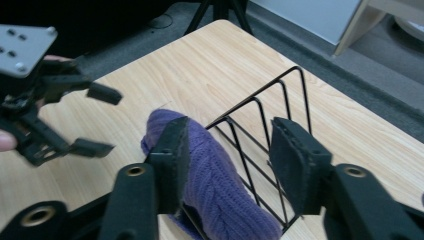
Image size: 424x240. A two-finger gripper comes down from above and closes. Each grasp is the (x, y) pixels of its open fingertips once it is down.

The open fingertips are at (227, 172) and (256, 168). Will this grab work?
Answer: Yes

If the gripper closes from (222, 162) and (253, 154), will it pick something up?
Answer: Yes

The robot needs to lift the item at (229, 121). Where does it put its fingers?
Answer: [[224, 162], [250, 153]]

